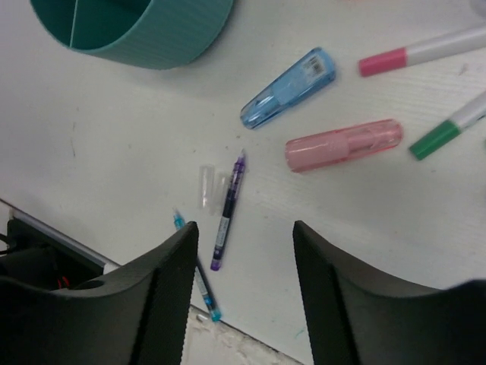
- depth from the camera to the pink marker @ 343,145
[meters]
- ~0.220 m
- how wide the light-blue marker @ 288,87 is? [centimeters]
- ~2.5 cm
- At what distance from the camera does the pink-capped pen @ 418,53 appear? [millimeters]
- ~196 mm
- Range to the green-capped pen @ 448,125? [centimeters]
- ~19.3 cm
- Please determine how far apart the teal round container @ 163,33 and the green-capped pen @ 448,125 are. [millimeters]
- ~200 mm
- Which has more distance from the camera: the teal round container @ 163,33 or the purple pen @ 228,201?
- the purple pen
